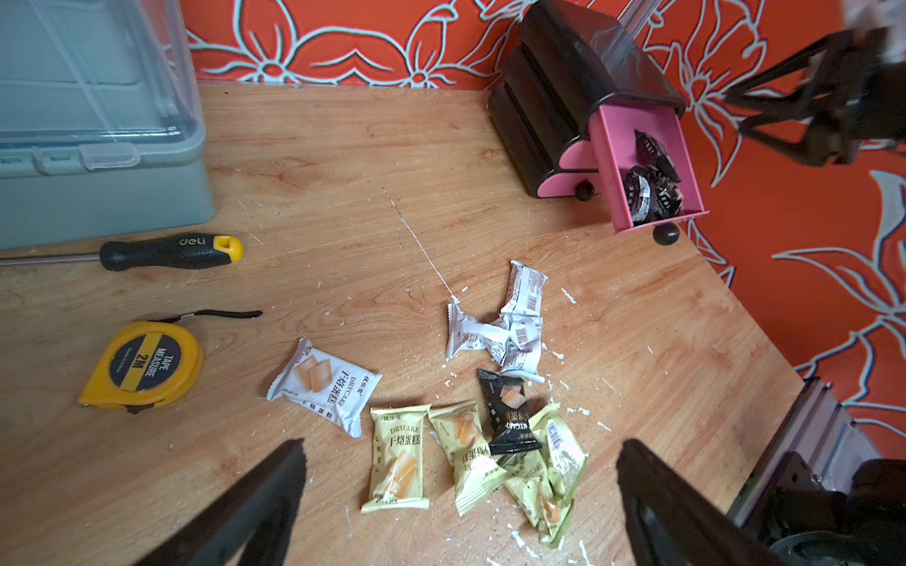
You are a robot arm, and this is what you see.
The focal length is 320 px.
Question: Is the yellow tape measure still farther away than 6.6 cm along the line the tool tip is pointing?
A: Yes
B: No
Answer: A

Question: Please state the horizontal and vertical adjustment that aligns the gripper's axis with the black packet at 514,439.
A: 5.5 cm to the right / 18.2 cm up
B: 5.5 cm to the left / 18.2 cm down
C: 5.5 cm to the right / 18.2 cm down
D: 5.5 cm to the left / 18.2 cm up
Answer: C

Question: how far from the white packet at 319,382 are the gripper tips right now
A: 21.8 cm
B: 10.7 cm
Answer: A

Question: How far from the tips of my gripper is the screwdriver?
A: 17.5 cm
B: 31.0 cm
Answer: B

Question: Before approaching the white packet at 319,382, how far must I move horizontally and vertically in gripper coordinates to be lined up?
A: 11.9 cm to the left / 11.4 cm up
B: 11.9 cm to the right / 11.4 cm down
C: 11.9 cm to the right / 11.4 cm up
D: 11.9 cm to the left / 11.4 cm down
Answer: D

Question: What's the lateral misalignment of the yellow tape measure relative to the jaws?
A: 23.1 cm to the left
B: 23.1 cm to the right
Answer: A

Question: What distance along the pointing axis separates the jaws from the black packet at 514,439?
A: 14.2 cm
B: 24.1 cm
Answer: A

